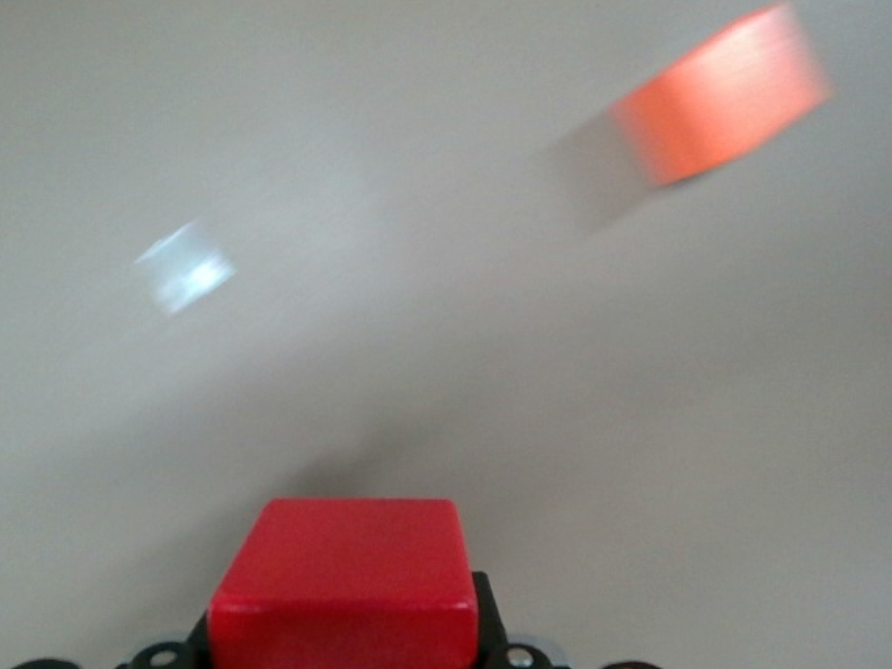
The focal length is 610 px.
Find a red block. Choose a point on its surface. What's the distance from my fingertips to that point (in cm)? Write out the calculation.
Where the fingertips would meet: pixel (357, 603), depth: about 16.4 cm
Red block: pixel (344, 608), depth: about 11.3 cm
Ahead = object depth - fingertip depth = 11.3 - 16.4 = -5.1 cm
Right of the fingertips: about 0.1 cm
Down from the fingertips: about -1.8 cm
Straight-line distance = sqrt(ahead^2 + right^2 + down^2) = sqrt((-5.1)^2 + 0.1^2 + (-1.8)^2) = 5.4 cm
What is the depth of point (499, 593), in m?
0.318
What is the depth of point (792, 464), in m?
0.344
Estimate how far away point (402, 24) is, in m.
0.286
